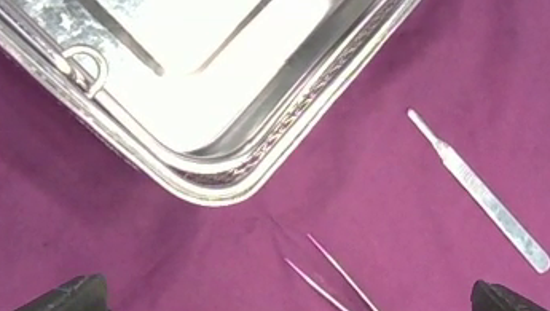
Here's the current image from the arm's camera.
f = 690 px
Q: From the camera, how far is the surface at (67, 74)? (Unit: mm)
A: 238
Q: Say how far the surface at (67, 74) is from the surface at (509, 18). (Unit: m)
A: 0.246
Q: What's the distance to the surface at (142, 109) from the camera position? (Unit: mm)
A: 306
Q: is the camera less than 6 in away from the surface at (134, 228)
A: nope
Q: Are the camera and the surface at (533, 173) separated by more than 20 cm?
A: yep
